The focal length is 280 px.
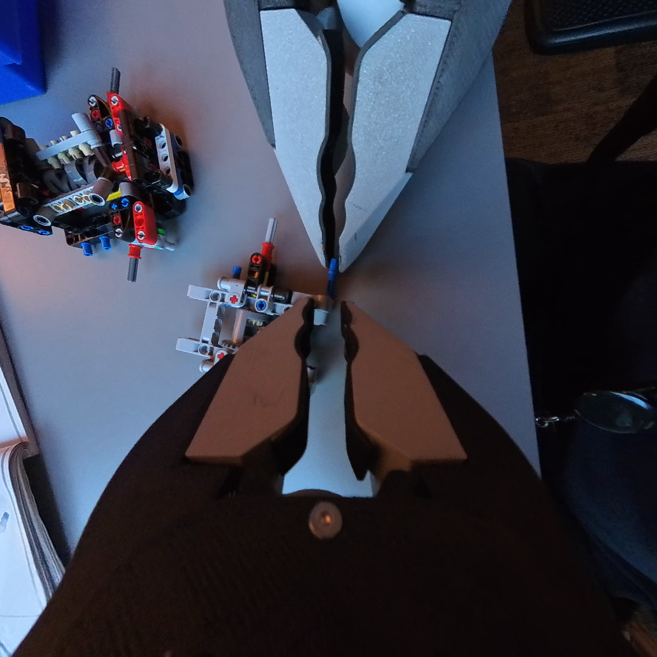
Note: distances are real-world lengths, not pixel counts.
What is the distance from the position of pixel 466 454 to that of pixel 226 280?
0.140 meters

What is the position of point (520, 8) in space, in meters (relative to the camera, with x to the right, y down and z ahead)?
(0.534, -0.893, 0.768)

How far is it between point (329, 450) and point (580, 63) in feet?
3.931

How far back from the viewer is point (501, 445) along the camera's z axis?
0.067 meters

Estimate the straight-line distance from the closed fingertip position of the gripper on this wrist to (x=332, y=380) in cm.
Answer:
5.0

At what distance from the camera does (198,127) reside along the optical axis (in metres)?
0.181

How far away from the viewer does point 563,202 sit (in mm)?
243

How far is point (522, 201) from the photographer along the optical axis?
25.3cm

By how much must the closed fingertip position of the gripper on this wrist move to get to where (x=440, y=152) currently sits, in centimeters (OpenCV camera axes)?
(6.5, -8.6, 0.5)

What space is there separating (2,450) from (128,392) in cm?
9.9

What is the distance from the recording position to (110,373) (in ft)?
0.638

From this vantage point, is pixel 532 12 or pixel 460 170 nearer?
pixel 460 170

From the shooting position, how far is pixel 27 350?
8.09 inches

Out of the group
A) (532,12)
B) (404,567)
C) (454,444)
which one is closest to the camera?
(404,567)

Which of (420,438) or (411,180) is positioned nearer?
(420,438)

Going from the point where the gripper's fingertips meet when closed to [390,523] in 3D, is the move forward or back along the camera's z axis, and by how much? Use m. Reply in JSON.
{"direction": "back", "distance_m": 0.103}

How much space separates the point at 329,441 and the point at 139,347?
14.5 cm

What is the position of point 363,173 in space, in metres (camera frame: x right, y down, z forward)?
(0.015, -0.064, 0.114)

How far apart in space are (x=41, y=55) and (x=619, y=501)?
1.647 feet

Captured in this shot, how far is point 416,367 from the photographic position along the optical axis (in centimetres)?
9.0

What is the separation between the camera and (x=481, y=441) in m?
0.068

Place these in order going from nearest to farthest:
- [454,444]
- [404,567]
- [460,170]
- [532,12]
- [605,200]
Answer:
[404,567] → [454,444] → [460,170] → [532,12] → [605,200]

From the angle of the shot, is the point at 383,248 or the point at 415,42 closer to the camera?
the point at 415,42

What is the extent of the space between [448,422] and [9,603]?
0.335m

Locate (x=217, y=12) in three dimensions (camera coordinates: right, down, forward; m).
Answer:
(-0.072, -0.204, 0.178)

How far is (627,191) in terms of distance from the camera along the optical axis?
224 millimetres

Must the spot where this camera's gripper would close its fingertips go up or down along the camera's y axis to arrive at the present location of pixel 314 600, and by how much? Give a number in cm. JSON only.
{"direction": "down", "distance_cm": 5.6}
